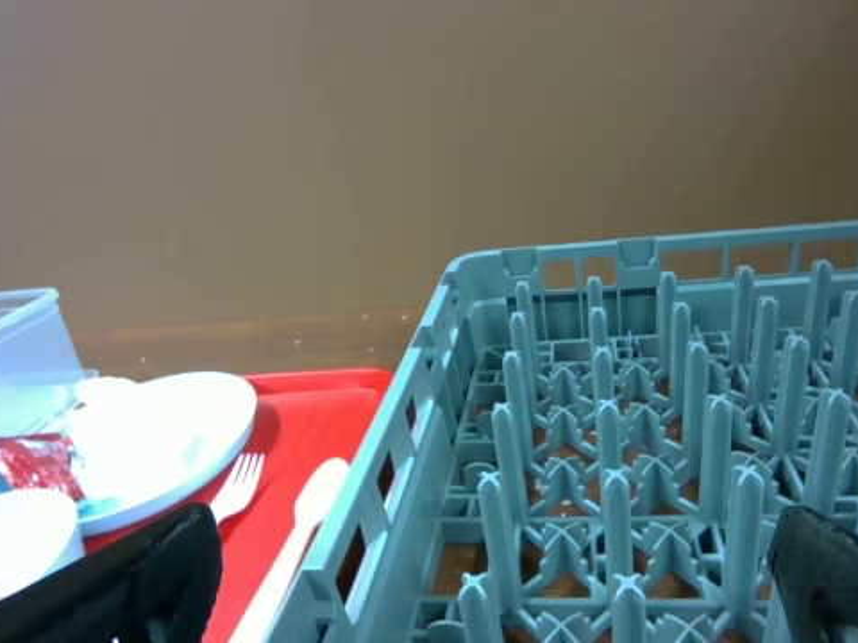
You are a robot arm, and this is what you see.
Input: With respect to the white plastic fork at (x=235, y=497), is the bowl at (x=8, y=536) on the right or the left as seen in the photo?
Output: left
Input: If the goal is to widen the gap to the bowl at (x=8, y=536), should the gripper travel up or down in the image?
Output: up
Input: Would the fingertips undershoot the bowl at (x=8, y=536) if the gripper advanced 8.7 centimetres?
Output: yep
